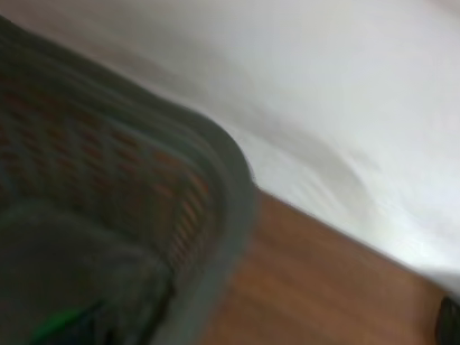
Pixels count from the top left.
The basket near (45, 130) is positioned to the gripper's left.
